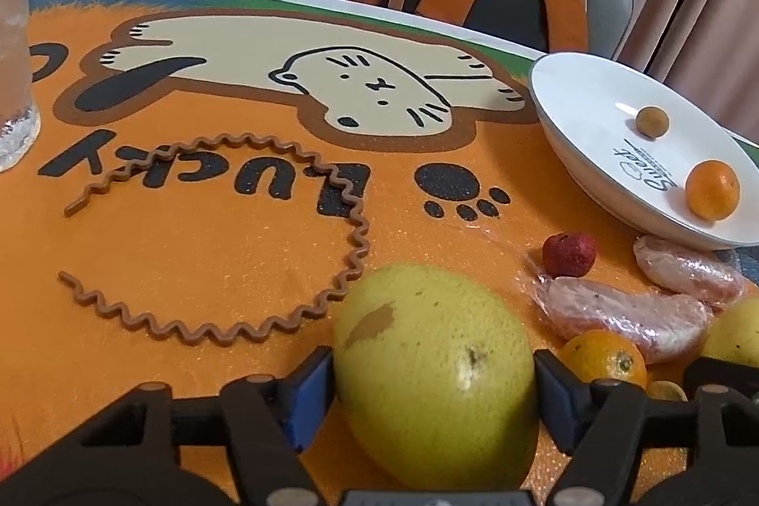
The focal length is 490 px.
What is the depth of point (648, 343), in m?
0.198
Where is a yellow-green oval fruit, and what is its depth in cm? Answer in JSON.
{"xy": [435, 380], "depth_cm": 11.8}
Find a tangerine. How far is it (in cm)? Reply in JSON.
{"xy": [712, 187], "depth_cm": 29.1}
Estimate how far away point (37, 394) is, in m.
0.130
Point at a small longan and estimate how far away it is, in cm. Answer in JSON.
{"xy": [650, 122], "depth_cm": 36.1}
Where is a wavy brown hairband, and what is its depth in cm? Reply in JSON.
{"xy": [355, 261], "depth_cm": 21.1}
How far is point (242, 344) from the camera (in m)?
0.173
